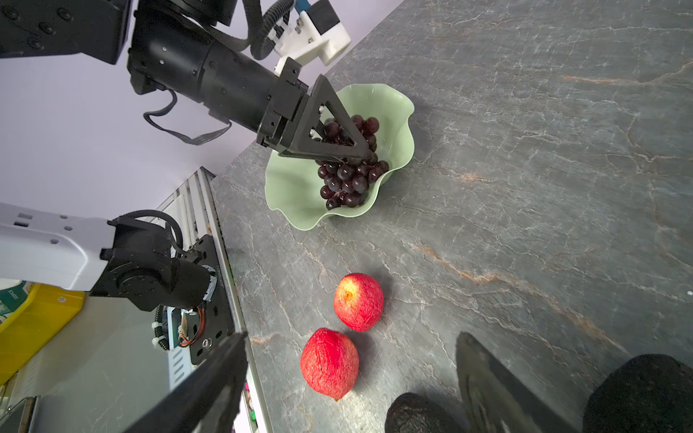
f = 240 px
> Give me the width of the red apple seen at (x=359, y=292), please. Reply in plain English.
Around 5.0 cm across.
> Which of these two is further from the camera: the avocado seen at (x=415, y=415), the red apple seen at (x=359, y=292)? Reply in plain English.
The red apple.
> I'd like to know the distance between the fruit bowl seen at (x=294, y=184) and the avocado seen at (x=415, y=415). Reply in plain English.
It's about 30.6 cm.
